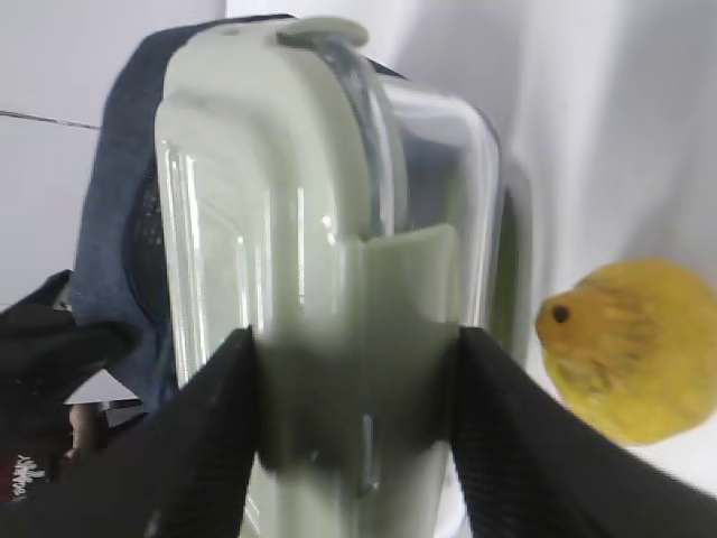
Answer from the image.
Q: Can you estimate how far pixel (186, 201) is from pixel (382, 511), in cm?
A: Somewhere around 8.3 cm.
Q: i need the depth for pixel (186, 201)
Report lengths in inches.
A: Roughly 5.3 in from the viewpoint.
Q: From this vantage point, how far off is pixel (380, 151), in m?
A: I'd say 0.092 m.
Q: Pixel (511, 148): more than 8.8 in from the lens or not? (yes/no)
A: Yes.
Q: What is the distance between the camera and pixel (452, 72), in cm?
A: Maybe 39.8 cm.
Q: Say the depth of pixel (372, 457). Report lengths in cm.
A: That's 10.0 cm.
